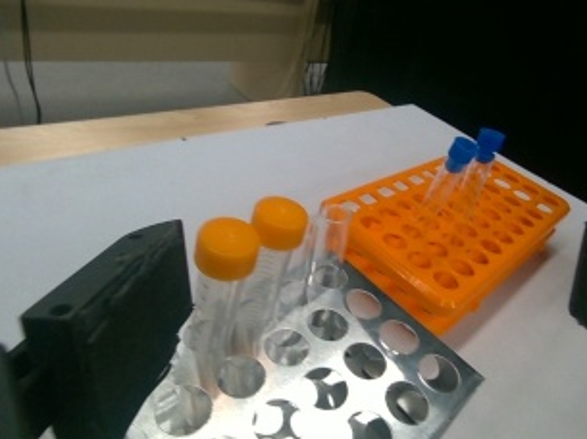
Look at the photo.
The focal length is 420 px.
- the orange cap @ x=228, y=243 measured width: 20 mm
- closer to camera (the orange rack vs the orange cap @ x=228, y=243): the orange cap
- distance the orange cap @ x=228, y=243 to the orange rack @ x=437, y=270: 180 mm
